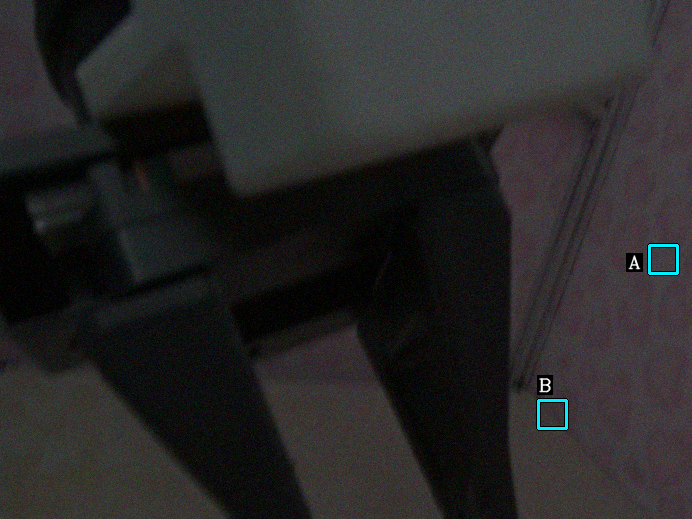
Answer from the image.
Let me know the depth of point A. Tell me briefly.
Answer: Maybe 29.1 in.
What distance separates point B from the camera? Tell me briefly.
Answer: About 32.9 in.
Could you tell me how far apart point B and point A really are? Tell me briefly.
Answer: Roughly 9.9 in in a straight line.
